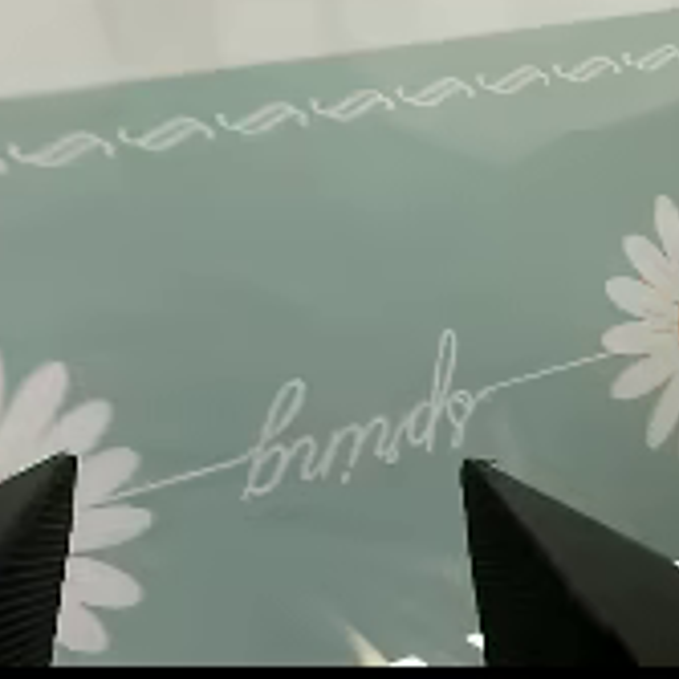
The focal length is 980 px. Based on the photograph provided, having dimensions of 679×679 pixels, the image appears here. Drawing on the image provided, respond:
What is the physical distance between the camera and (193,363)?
324mm

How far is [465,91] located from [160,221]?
129 millimetres

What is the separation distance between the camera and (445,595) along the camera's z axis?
0.37 metres

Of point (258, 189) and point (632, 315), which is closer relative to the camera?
point (258, 189)

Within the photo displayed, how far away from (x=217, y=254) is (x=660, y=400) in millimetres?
201

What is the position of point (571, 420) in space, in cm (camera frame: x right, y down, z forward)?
(9.2, 3.2, 39.3)

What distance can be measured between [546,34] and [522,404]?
0.472ft

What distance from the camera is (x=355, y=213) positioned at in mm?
350

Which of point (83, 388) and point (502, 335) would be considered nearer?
point (83, 388)

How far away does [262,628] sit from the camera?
0.34m

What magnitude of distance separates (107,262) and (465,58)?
0.16m

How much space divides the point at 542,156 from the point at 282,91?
0.363ft

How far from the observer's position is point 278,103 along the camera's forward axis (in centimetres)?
33.6

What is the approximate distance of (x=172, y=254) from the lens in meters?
0.32

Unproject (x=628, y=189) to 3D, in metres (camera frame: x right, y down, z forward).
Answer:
(0.117, -0.061, 0.403)

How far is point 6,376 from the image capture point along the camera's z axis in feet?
0.98

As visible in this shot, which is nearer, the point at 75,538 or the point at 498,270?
the point at 75,538

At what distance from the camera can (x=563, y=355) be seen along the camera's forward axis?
0.39 metres

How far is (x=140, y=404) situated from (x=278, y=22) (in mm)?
139

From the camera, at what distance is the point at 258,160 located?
333 mm

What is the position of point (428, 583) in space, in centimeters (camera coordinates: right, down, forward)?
(3.3, 9.1, 36.8)
